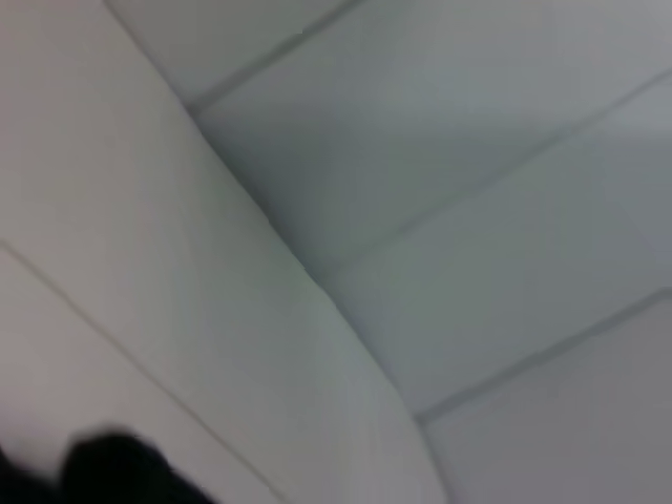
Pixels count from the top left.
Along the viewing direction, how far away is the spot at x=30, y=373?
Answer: Approx. 284 mm.
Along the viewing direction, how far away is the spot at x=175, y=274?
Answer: Approx. 505 mm.
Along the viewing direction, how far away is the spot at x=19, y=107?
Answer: Approx. 423 mm.
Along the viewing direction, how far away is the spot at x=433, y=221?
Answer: Approx. 1077 mm.
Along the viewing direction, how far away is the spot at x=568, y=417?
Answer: Approx. 1126 mm.
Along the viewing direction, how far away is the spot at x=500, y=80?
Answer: Approx. 965 mm.
